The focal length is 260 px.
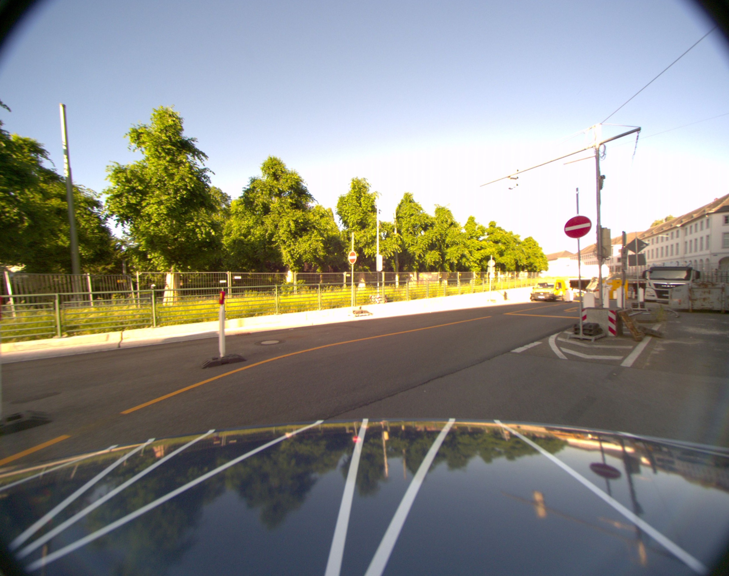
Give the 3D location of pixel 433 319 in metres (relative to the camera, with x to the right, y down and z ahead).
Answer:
(3.38, 1.44, 12.86)

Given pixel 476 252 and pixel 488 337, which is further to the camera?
pixel 476 252

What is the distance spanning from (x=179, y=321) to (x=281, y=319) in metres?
3.60

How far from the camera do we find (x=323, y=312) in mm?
11946

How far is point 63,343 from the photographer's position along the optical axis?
699 cm

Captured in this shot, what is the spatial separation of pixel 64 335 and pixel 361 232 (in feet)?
61.6

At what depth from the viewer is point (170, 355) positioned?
22.3 feet

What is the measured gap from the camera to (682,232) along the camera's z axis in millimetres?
56526

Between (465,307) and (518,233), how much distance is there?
4164 centimetres

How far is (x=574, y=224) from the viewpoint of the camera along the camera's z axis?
6753 mm

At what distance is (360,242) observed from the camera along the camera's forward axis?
68.2 feet

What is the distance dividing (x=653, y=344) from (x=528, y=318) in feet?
19.5

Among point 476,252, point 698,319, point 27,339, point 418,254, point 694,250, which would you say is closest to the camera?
point 27,339

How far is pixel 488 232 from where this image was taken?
135 feet

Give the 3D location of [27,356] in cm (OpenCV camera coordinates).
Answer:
(-862, 168, 651)

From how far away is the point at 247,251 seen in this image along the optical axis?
2196cm

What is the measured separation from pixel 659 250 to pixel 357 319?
95957mm

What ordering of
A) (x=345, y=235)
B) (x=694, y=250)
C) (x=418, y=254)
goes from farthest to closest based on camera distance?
(x=694, y=250) → (x=418, y=254) → (x=345, y=235)

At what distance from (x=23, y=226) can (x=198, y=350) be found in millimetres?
10637

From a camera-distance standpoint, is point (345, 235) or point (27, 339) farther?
point (345, 235)

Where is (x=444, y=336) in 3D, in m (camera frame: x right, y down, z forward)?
(2.59, 1.51, 8.47)

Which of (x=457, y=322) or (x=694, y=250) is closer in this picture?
(x=457, y=322)

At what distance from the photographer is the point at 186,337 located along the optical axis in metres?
8.54
